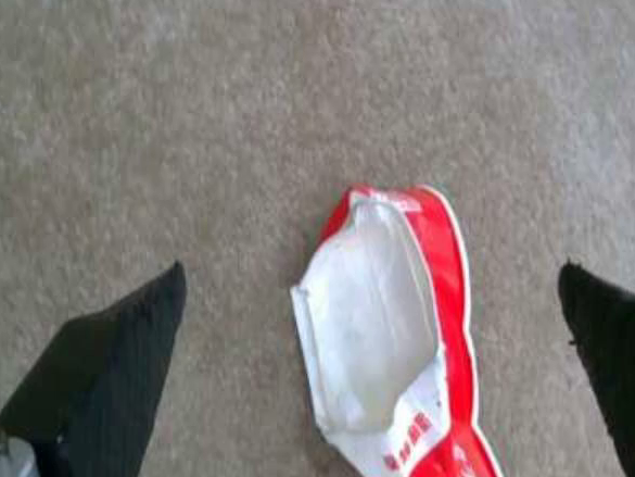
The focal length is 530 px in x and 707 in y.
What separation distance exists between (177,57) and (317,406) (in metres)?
0.168

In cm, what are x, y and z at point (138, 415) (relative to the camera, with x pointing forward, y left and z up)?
(10.3, 3.5, -2.6)

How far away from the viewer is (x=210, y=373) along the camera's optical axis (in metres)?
0.261

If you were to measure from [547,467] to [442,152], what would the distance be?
0.171 metres

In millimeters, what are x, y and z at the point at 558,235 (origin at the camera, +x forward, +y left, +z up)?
(385, -180, 2)

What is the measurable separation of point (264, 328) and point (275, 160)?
3.05 inches

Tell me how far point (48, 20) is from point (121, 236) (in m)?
0.098

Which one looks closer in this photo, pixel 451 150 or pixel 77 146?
pixel 77 146

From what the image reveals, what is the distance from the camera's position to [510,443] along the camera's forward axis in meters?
0.317

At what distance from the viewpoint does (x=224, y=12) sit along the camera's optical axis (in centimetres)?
32.8

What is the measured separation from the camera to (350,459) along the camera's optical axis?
26.1 centimetres

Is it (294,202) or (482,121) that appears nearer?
(294,202)

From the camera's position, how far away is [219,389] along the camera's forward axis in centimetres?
26.1

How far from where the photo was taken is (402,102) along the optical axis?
1.185 ft

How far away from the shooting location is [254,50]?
329 millimetres

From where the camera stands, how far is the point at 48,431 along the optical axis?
0.257 feet

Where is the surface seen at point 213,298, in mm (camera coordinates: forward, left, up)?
(274, 54, -24)

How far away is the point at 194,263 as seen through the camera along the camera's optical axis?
0.904ft

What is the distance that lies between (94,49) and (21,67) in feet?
0.121

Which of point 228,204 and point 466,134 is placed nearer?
point 228,204

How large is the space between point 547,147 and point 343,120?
0.177 m
